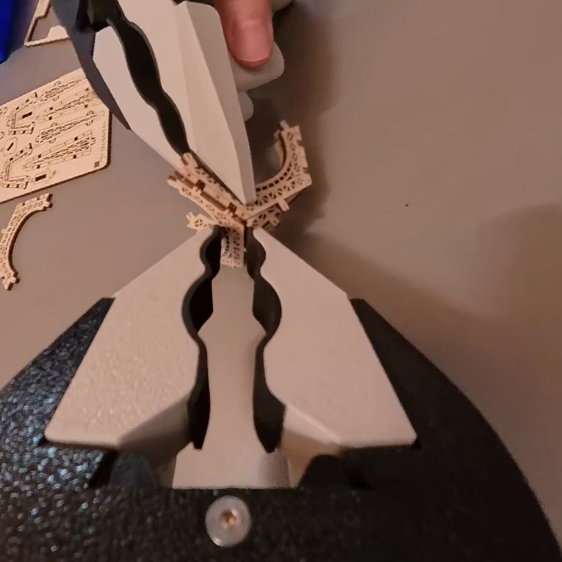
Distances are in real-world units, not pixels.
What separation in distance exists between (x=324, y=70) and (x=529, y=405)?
17.2 centimetres

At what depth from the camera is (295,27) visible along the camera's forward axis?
0.671ft

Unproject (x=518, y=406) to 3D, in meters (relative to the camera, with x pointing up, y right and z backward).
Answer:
(-0.043, 0.080, -0.143)

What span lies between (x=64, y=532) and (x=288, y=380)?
4.4 cm

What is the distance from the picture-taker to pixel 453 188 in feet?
0.540

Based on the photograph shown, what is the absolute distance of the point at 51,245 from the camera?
0.220m

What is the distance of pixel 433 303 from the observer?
157mm

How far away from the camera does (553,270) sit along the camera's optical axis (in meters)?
0.150

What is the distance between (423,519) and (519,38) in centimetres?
19.7

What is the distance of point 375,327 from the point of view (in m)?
0.092

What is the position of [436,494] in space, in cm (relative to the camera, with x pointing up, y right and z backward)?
(-3.2, 2.3, -6.2)

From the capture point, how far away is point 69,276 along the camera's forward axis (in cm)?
21.1

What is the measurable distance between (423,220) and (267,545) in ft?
0.471

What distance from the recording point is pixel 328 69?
0.193m

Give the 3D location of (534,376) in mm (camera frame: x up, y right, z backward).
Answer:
(-32, 86, -144)

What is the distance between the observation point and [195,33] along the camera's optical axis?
11.0 cm
